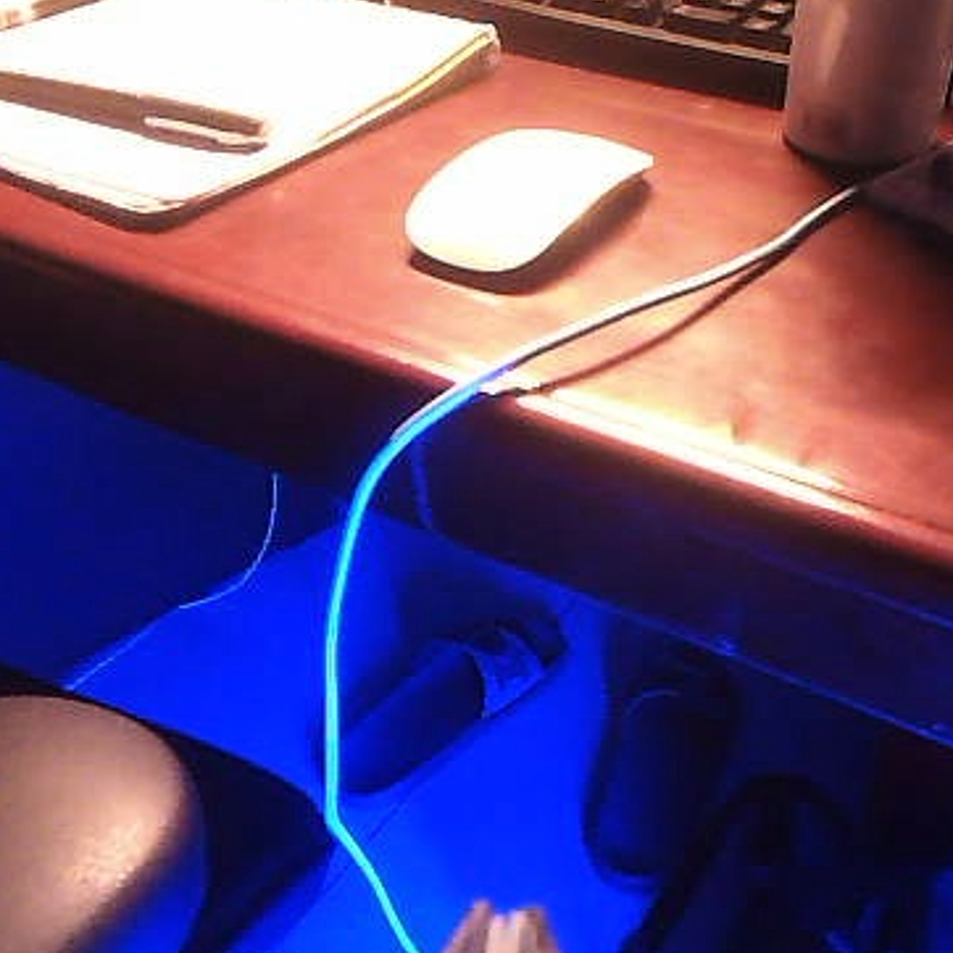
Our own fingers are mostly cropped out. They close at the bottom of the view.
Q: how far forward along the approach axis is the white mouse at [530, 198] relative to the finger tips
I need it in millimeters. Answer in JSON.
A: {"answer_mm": 351}
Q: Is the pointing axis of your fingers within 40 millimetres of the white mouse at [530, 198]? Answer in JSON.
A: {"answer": false}
